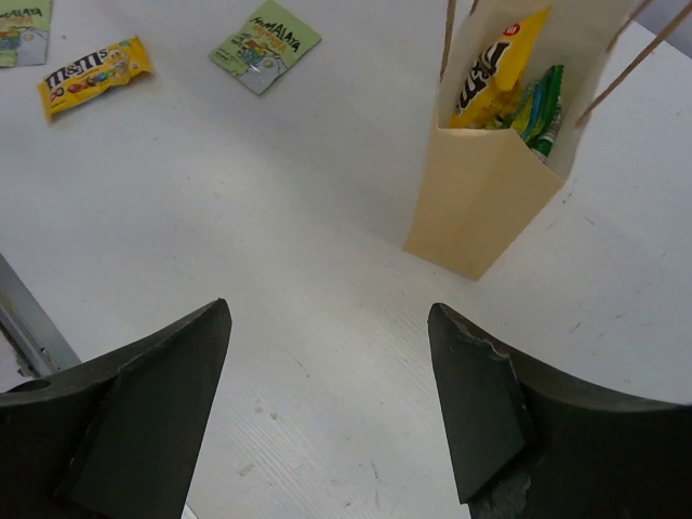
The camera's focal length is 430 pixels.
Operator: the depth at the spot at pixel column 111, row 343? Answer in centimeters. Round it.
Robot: about 42cm
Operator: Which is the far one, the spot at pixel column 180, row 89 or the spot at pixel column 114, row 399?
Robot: the spot at pixel column 180, row 89
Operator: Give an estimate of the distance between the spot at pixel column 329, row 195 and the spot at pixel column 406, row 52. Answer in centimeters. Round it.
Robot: about 20cm
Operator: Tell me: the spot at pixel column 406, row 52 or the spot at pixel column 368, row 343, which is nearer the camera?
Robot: the spot at pixel column 368, row 343
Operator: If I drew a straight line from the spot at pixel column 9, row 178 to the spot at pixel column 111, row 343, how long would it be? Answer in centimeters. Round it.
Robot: about 24cm
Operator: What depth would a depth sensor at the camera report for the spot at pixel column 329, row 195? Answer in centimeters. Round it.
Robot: about 45cm
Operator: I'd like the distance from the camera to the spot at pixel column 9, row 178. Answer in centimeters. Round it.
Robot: about 47cm
